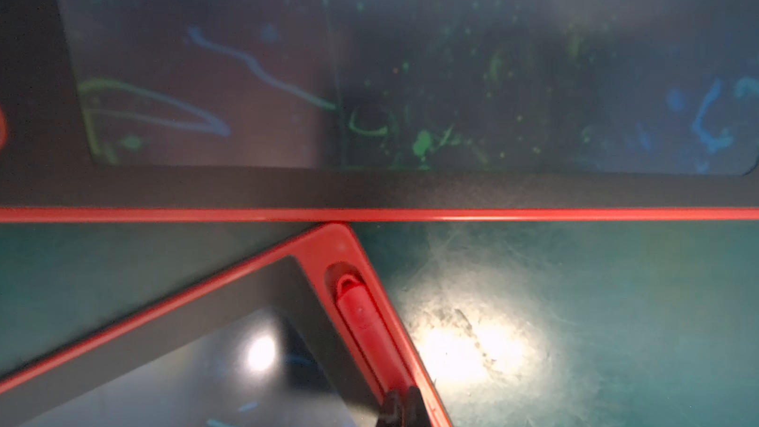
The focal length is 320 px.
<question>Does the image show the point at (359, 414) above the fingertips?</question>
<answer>No.</answer>
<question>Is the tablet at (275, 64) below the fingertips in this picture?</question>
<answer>No.</answer>
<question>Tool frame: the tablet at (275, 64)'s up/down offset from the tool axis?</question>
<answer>Up by 8.4 cm.</answer>
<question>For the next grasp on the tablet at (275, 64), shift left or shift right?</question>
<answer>Left.</answer>
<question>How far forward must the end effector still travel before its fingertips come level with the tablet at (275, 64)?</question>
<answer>1.2 cm.</answer>
